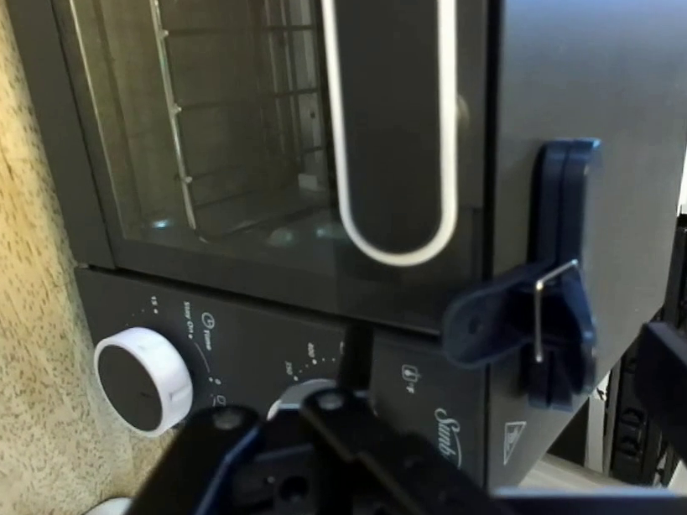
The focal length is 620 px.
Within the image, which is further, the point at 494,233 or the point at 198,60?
the point at 198,60

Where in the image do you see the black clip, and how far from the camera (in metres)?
(560,215), 0.162 metres

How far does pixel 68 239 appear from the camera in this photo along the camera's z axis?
28.3cm

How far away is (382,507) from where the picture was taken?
92 millimetres

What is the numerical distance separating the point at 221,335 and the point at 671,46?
211mm

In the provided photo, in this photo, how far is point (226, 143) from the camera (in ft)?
0.714

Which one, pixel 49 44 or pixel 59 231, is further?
pixel 59 231

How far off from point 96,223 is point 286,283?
0.283 feet

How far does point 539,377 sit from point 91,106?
17.5 cm

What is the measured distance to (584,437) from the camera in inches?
69.23

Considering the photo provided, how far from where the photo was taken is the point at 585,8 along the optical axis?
0.169 meters

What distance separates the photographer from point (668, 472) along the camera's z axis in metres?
1.677

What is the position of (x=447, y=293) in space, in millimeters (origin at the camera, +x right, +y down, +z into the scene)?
(29, 10, 169)

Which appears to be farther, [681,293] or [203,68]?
[681,293]

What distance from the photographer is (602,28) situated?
18.1 cm

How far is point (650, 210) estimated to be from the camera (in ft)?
0.874

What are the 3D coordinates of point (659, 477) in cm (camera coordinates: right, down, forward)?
(91.1, 63.5, 168.1)

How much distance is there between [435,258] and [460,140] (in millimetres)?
34
